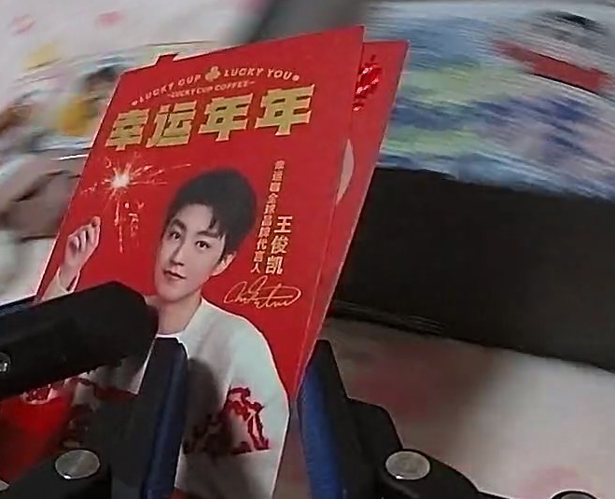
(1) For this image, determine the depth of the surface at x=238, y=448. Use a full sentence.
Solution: The camera sees the surface at x=238, y=448 at a depth of 114 mm.
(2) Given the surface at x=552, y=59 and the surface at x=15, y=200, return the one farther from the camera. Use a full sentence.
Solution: As for the surface at x=552, y=59 and the surface at x=15, y=200, the farther away is the surface at x=15, y=200.
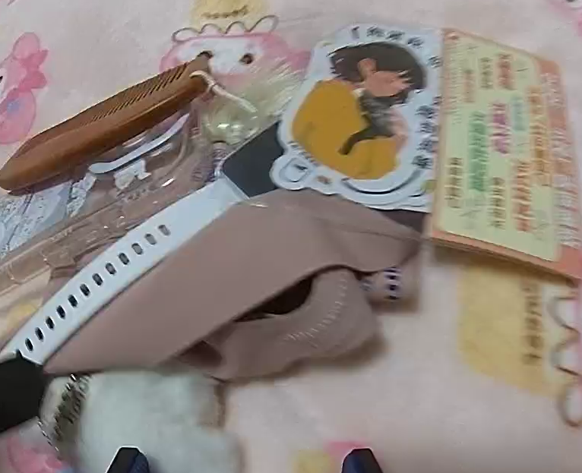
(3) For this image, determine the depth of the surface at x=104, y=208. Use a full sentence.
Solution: The camera sees the surface at x=104, y=208 at a depth of 173 mm.
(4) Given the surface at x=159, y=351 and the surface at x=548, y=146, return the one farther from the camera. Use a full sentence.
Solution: As for the surface at x=159, y=351 and the surface at x=548, y=146, the farther away is the surface at x=548, y=146.
